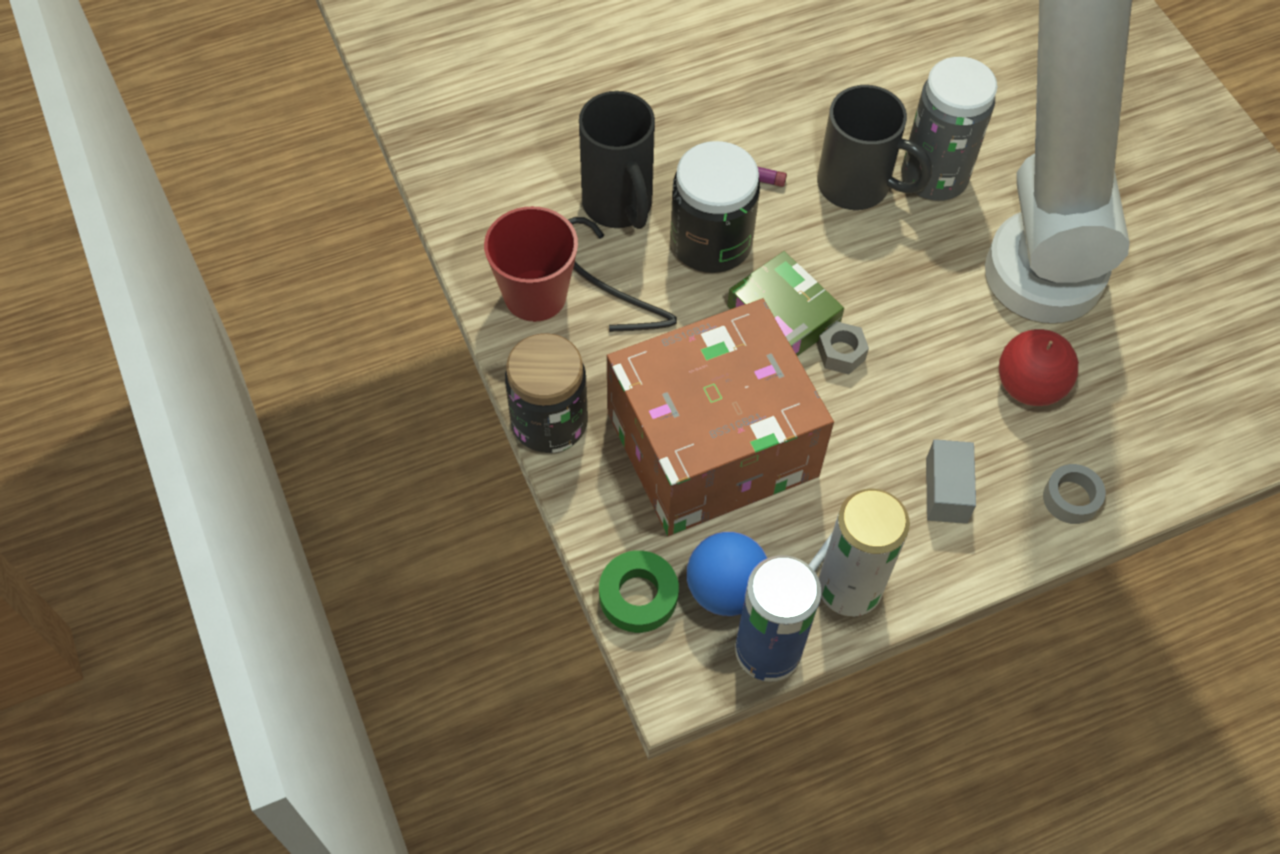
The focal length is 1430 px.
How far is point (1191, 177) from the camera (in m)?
1.382
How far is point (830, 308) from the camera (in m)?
1.268
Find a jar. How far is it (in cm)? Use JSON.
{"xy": [951, 125], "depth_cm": 126.6}
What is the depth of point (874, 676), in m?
2.026
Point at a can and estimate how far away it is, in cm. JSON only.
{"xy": [777, 617], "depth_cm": 101.6}
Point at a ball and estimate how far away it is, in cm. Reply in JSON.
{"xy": [723, 571], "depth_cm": 110.7}
